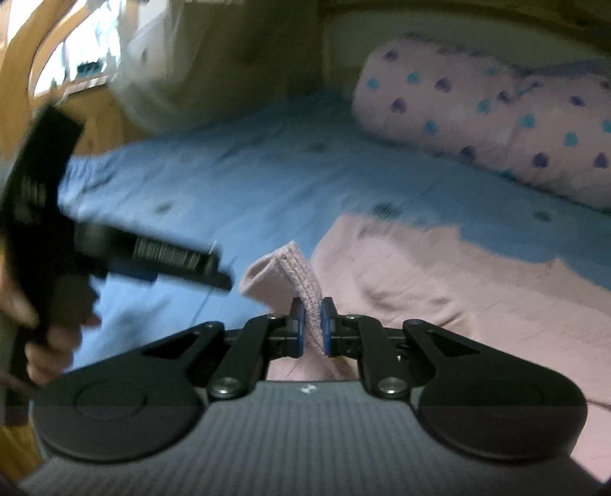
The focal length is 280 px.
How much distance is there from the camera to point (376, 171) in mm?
610

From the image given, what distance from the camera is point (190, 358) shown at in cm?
6.4

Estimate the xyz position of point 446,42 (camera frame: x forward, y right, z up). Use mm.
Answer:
(686, 441, 631)

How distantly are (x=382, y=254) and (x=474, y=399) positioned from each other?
238mm

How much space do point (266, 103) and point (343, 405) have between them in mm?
1291

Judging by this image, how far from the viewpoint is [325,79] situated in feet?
4.618

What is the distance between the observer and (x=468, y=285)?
0.267 metres

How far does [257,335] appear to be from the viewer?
0.083 metres

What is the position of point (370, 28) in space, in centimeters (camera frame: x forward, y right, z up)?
(112.6, 30.0, 104.8)

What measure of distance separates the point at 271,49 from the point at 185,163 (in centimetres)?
75.0

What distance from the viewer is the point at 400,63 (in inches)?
26.37

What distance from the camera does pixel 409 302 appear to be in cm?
22.8

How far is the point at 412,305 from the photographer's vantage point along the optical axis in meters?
0.225

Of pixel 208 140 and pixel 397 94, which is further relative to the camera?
pixel 208 140

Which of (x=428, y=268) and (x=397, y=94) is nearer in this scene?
(x=428, y=268)

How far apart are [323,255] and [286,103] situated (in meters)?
1.151

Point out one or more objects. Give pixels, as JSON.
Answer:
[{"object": "cuff", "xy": [290, 275]}]

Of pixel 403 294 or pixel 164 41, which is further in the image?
pixel 164 41
